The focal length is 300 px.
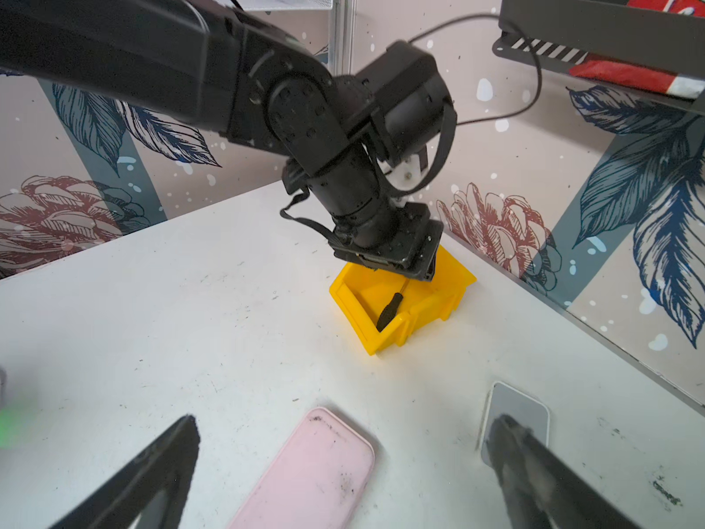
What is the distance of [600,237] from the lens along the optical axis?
1.525 ft

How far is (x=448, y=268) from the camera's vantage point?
1.510 ft

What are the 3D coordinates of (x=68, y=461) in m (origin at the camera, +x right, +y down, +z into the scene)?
(-0.305, 0.199, 0.314)

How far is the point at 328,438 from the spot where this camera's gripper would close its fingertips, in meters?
0.262

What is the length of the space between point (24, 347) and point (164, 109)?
45.2 centimetres

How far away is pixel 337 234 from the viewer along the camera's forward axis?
283 mm

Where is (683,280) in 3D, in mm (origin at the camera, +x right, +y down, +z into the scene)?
(449, 21, 412)

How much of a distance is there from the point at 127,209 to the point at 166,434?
664 mm

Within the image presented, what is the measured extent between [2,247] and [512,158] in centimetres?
88.8

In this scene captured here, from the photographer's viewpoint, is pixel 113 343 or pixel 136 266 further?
pixel 136 266

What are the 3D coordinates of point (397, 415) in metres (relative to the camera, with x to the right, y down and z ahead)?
(0.056, 0.177, 0.374)

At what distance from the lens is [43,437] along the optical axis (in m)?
0.326

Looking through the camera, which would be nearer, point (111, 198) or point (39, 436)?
point (39, 436)

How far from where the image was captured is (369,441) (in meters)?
0.352

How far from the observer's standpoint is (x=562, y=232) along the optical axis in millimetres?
501

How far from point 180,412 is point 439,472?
12.18 inches

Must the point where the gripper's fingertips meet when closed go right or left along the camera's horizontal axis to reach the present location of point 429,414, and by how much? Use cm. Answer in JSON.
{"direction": "right", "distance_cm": 9.9}

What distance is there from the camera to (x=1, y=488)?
294 mm

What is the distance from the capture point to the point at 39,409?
344 millimetres

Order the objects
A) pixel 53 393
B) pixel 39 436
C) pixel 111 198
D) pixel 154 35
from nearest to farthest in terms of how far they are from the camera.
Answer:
pixel 154 35
pixel 39 436
pixel 53 393
pixel 111 198

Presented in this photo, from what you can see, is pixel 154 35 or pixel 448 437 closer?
pixel 154 35

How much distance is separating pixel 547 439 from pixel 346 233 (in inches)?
12.82

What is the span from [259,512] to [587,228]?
1.855 feet

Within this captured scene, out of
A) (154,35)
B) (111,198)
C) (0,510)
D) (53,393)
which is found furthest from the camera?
(111,198)

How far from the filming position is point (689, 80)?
23.9cm

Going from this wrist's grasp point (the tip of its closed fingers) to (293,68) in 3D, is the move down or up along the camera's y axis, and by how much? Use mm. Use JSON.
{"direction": "up", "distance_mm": 154}

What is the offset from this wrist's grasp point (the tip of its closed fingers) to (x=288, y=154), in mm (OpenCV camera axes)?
(-40, -118, 101)
